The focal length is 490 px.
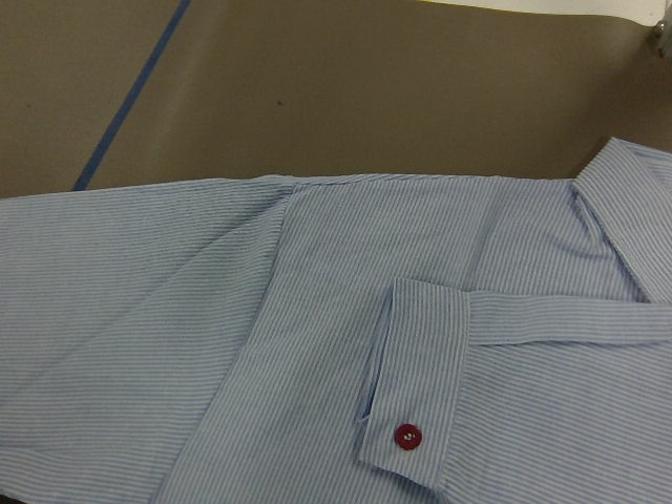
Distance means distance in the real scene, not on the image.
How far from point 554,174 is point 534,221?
39mm

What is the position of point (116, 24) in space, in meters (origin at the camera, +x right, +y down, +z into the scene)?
(-0.190, -0.194, 0.417)

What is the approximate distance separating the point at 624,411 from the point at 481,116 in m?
0.198

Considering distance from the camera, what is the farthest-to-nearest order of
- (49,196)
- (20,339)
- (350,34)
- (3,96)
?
(3,96) > (350,34) > (49,196) > (20,339)

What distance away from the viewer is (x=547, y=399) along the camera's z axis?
25.2cm

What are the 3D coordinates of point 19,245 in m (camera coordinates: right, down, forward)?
(-0.222, -0.004, 0.339)

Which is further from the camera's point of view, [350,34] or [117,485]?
[350,34]

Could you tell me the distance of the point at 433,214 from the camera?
30.5 centimetres

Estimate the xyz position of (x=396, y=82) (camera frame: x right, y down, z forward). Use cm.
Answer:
(4.3, -12.2, 35.1)

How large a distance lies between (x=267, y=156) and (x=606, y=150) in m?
0.220

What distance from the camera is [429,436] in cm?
25.2

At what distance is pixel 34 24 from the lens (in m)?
0.431

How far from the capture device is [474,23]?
0.363 meters

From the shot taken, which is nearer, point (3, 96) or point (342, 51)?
point (342, 51)

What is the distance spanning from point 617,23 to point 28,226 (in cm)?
44.2

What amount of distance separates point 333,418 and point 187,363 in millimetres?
94

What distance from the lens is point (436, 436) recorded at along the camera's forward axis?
25.1 cm

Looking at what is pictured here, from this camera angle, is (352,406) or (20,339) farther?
(20,339)

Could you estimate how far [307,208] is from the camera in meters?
0.318

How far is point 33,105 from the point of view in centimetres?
39.2

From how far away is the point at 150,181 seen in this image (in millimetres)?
347

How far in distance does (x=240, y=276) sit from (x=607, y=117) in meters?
0.259

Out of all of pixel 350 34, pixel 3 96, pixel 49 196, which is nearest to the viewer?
pixel 49 196
